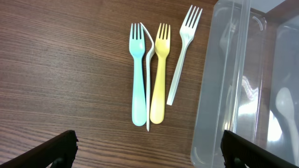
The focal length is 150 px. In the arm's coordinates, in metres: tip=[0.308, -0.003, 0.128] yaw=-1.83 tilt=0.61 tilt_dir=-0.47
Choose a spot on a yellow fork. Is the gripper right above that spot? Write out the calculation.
Yellow fork: pixel (159, 74)
Where the gripper would land: (135, 118)
Gap right in the image ≈ 0.037 m
Gap up in the image ≈ 0.070 m
Image right, in the arm's axes = (cos(yaw), sin(yaw)) = (cos(-1.83), sin(-1.83)) = (-0.256, -0.967)
Image up, in the arm's axes = (-sin(yaw), cos(yaw)) = (0.967, -0.256)
Move = gap right × image right + gap up × image up = 0.037 × (-0.256, -0.967) + 0.070 × (0.967, -0.256) = (0.058, -0.054) m
New position = tip + move = (0.308, -0.003) + (0.058, -0.054) = (0.366, -0.057) m
Distance to move = √(0.058² + (-0.054)²) = 0.079 m
Lined up (within 0.02 m)? 0.079 ≥ 0.02, so no
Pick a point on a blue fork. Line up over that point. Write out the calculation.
Blue fork: pixel (137, 79)
Where the gripper would land: (135, 118)
Gap right in the image ≈ 0.002 m
Gap up in the image ≈ 0.059 m
Image right, in the arm's axes = (cos(yaw), sin(yaw)) = (cos(-1.83), sin(-1.83)) = (-0.256, -0.967)
Image up, in the arm's axes = (-sin(yaw), cos(yaw)) = (0.967, -0.256)
Move = gap right × image right + gap up × image up = 0.002 × (-0.256, -0.967) + 0.059 × (0.967, -0.256) = (0.057, -0.017) m
New position = tip + move = (0.308, -0.003) + (0.057, -0.017) = (0.365, -0.020) m
Distance to move = √(0.057² + (-0.017)²) = 0.059 m
Lined up already (within 0.02 m)? 0.059 ≥ 0.02, so no
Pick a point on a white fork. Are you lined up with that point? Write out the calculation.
White fork: pixel (183, 51)
Where the gripper would land: (135, 118)
Gap right in the image ≈ 0.076 m
Gap up in the image ≈ 0.110 m
Image right, in the arm's axes = (cos(yaw), sin(yaw)) = (cos(-1.83), sin(-1.83)) = (-0.256, -0.967)
Image up, in the arm's axes = (-sin(yaw), cos(yaw)) = (0.967, -0.256)
Move = gap right × image right + gap up × image up = 0.076 × (-0.256, -0.967) + 0.110 × (0.967, -0.256) = (0.087, -0.102) m
New position = tip + move = (0.308, -0.003) + (0.087, -0.102) = (0.395, -0.105) m
Distance to move = √(0.087² + (-0.102)²) = 0.134 m
Lined up (within 0.02 m)? 0.134 ≥ 0.02, so no
